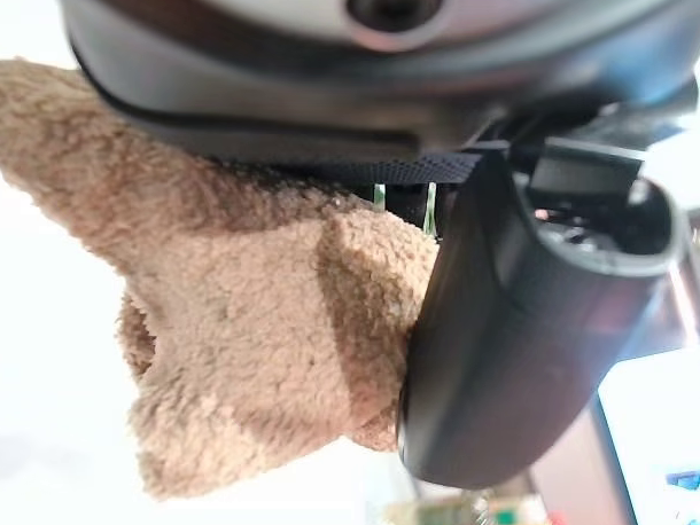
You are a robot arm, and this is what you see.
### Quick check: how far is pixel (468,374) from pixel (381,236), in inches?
~1.4 inches

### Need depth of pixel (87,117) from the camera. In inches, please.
Close to 2.6 inches.

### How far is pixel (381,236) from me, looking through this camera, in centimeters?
It's about 8.1 centimeters away.

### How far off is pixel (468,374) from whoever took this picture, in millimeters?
62 millimeters, roughly.

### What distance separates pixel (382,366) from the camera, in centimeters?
Looks like 7.8 centimeters.

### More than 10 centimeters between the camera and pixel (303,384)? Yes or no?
No

